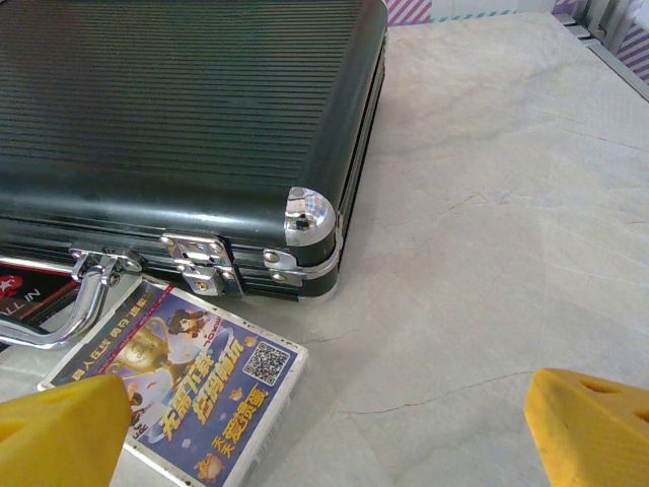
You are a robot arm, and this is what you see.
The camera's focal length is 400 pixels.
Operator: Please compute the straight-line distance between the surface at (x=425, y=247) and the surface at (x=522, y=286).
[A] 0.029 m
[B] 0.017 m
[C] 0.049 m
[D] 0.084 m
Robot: C
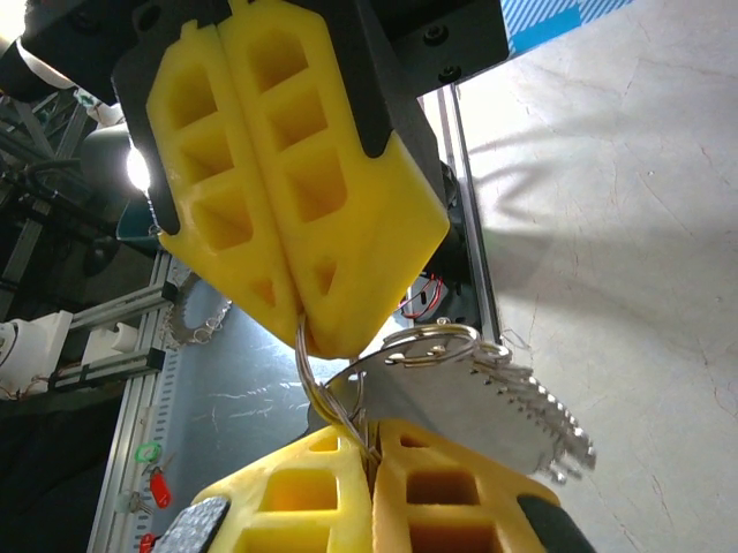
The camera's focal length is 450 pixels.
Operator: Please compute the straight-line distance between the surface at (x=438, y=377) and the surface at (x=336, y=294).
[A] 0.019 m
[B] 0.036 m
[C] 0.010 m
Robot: B
